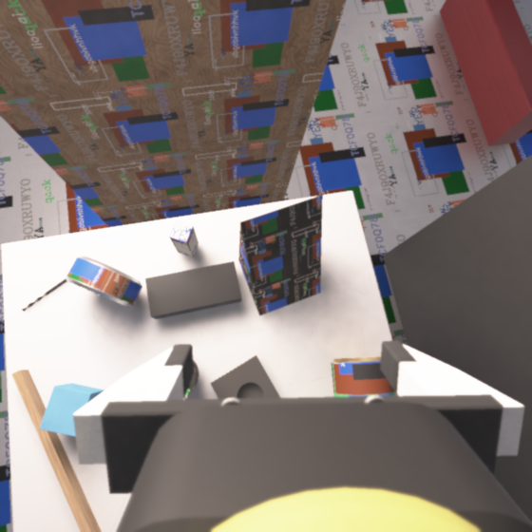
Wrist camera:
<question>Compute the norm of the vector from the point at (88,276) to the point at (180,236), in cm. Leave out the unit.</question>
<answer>11.3</answer>
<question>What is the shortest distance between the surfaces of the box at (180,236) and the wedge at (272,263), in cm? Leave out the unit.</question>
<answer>6.2</answer>
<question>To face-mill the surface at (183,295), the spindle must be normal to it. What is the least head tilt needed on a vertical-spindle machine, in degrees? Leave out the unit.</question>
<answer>0</answer>
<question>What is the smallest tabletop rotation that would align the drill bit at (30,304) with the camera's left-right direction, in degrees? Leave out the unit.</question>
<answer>40</answer>
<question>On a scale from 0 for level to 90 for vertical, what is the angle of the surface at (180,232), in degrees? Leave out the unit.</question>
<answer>0</answer>
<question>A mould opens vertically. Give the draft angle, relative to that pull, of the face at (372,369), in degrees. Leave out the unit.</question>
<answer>87</answer>
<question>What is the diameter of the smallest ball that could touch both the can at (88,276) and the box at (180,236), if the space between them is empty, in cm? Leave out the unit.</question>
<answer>6.3</answer>
